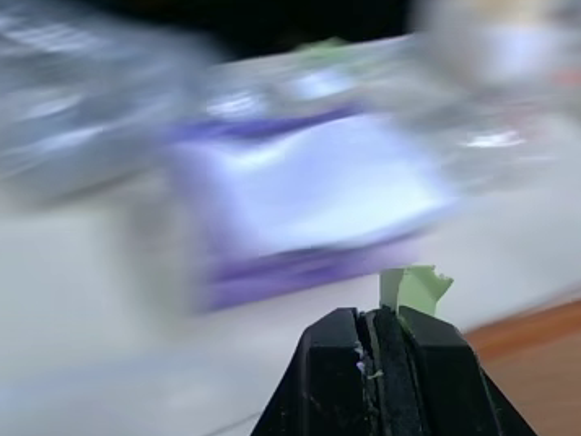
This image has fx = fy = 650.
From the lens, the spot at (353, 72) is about 58.4 cm away.
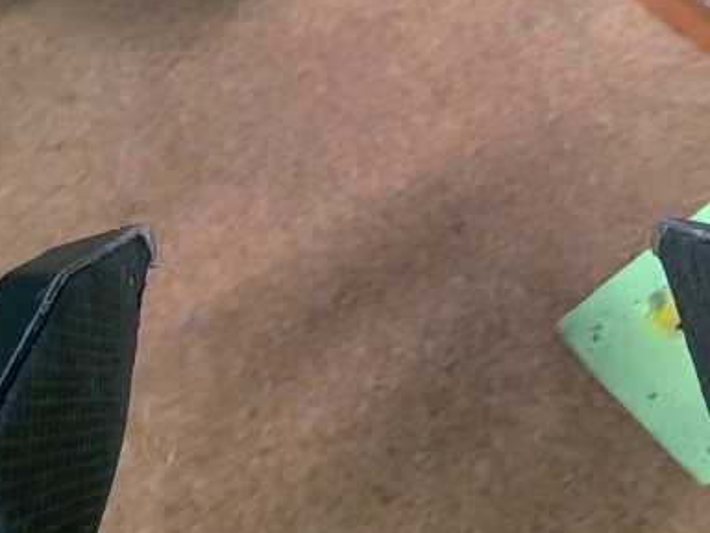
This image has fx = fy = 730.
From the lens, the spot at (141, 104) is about 22.8 cm away.
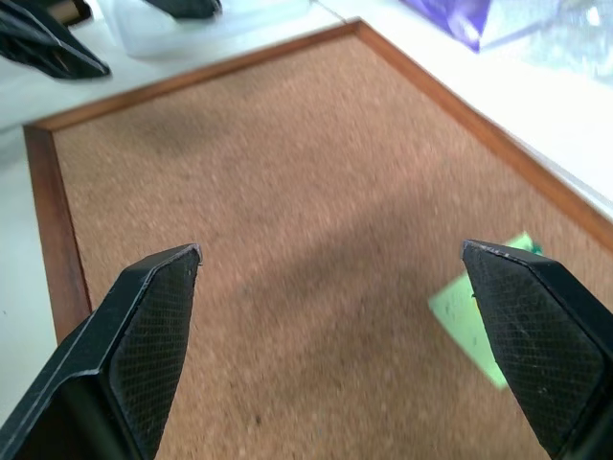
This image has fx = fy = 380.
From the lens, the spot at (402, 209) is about 21.5 cm away.
